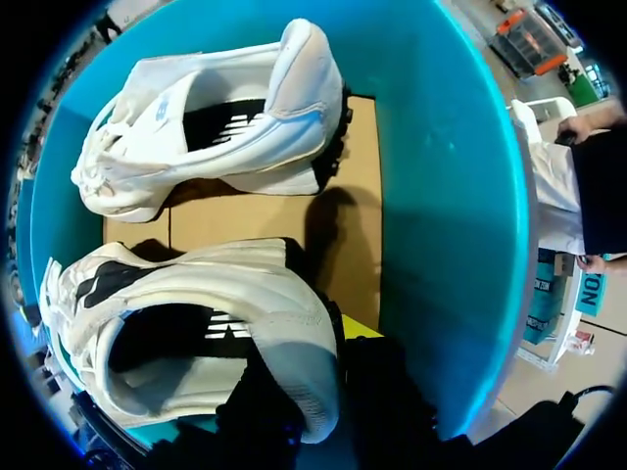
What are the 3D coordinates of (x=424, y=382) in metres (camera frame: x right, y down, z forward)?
(0.060, 0.087, 0.095)

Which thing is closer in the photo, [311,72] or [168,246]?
[311,72]

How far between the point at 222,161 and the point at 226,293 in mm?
62

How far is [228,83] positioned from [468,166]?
15.8 cm

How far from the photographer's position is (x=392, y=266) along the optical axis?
15.9cm

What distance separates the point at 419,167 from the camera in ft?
0.364

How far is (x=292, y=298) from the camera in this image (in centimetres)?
8.6

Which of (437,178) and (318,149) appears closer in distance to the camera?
(437,178)

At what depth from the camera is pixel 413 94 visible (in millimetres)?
99

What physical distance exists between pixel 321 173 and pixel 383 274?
0.334ft

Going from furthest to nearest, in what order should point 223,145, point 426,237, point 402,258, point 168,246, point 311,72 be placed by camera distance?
1. point 168,246
2. point 402,258
3. point 426,237
4. point 223,145
5. point 311,72

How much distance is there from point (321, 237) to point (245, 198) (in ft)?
0.249

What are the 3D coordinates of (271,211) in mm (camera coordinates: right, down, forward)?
(-48, -26, 171)

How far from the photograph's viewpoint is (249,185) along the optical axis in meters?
0.151

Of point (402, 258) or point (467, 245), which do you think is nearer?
point (467, 245)

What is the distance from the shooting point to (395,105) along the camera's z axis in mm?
129

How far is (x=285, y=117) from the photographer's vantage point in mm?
74

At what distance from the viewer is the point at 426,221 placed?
10.8 centimetres

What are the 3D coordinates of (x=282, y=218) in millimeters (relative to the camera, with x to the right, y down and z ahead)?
(-38, -19, 172)

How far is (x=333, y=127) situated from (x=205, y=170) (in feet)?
0.240

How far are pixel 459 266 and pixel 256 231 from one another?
0.154m

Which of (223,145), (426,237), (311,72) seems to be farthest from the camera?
(426,237)

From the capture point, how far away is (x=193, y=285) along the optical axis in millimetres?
80
